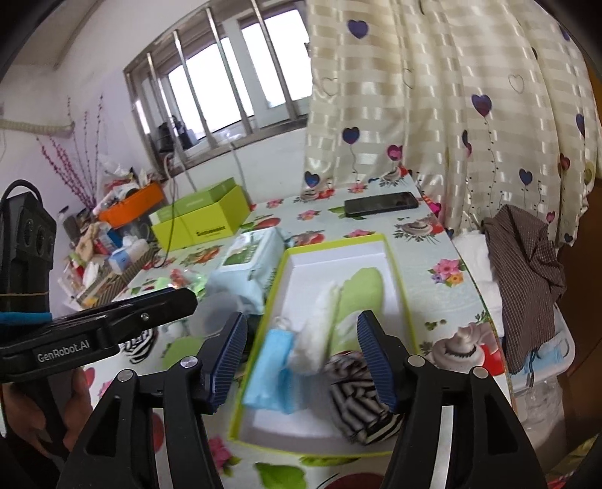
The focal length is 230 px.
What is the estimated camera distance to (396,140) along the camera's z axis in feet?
1.566

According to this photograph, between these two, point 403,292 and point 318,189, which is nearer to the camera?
point 403,292

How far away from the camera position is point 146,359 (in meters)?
0.281

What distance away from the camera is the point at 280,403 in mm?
171

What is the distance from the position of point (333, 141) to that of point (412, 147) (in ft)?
0.661

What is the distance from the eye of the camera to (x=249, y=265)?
30.0 centimetres

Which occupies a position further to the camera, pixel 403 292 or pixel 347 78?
pixel 347 78

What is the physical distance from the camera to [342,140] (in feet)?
1.649

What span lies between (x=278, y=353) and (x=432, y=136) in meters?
0.593

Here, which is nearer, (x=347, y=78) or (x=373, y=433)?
(x=373, y=433)

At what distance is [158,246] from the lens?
67.1cm

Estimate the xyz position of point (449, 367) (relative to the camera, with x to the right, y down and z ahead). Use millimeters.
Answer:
(141, 105, 167)

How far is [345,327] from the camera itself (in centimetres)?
19.5

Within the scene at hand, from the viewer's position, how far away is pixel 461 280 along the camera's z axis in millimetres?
240

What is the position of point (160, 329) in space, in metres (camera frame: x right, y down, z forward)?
(-0.243, 0.127, 0.334)

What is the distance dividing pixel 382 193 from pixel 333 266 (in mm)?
303

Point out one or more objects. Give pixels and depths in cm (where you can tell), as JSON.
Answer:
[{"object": "blue face mask", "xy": [272, 370], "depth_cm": 19.1}, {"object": "green sock", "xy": [361, 289], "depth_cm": 22.2}, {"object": "shallow lime-edged box", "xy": [395, 260]}, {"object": "white rolled cloth", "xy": [320, 323], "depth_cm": 20.3}, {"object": "striped sock", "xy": [361, 395], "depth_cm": 15.2}]

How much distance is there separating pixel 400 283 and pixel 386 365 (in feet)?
0.590
